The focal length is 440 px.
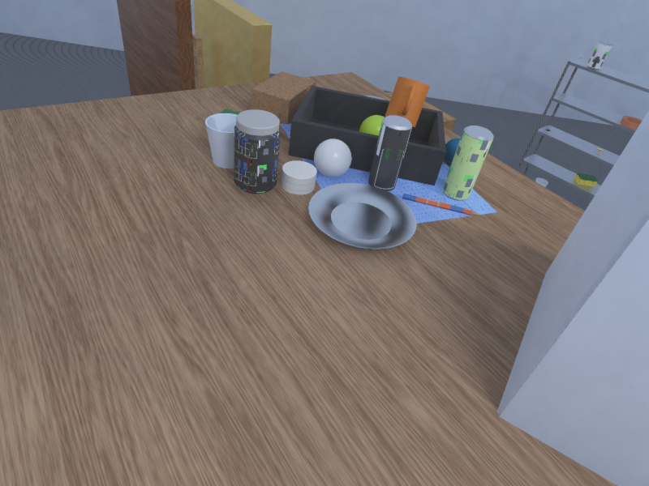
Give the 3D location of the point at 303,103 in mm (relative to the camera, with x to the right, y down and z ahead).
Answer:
(-43, -291, 917)

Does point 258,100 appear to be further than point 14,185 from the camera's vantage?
Yes

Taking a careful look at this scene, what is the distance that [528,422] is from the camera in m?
0.482

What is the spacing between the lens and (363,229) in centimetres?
72.9

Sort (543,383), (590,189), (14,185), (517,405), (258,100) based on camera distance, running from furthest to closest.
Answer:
1. (590,189)
2. (258,100)
3. (14,185)
4. (517,405)
5. (543,383)

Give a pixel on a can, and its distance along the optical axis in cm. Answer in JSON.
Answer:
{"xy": [467, 162], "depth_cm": 79.2}

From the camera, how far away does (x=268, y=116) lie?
72.9cm

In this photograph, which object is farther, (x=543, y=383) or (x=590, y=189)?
(x=590, y=189)

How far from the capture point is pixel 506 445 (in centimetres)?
47.6

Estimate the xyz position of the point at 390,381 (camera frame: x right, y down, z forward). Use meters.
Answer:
(0.078, 0.163, 0.518)

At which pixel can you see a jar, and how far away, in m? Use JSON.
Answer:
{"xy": [256, 151], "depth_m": 0.714}

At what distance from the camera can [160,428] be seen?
0.440 m

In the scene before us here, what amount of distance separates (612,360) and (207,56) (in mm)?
2747

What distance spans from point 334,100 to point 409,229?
1.387 ft

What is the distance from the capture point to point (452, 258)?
2.326 ft

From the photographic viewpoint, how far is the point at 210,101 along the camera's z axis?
1.038 metres

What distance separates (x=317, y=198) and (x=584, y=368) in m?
0.472

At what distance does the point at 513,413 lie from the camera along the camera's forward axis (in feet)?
1.600

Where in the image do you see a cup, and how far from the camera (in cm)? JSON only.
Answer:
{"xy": [221, 138], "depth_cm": 77.5}

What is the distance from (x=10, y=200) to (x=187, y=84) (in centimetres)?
108.2

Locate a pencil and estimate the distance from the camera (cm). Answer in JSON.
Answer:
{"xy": [439, 205], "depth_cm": 81.3}
